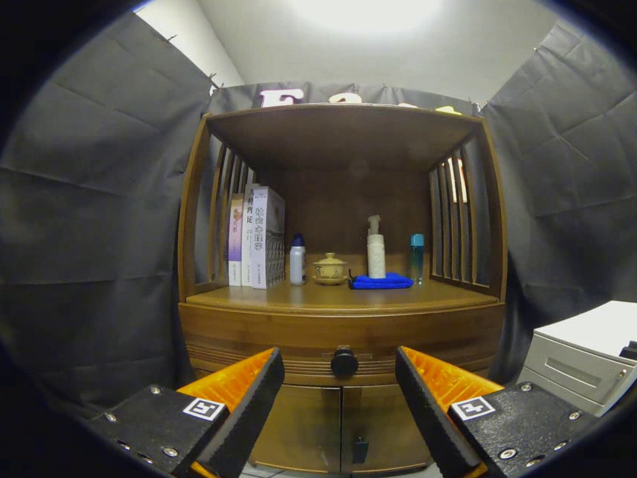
Depth difference? point x=545, y=304 vs. the wooden cabinet near x=340, y=327. Answer in cm. Digits only. -> 36.9
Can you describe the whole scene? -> A wooden cabinet with an open shelf stands between dark hanging curtains, with books, bottles, a lidded pot and a folded cloth on the shelf. Two gripper fingers with orange parts and square markers reach in from the bottom, and a pale box-like unit sits at the right.
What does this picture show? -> It shows a gripper's view of a wooden cabinet whose open shelf holds books, bottles and a few other small items.
Would you say point x=399, y=166 or the spot near x=340, y=296 is farther from the camera? -> point x=399, y=166
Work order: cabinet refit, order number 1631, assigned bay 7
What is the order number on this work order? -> The order number is 1631.
How far away does the teal bottle near x=416, y=258 sit from the point where this was shot? Answer in cm. Digits only. -> 59.0
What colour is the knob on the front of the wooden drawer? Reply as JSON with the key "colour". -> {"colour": "black"}
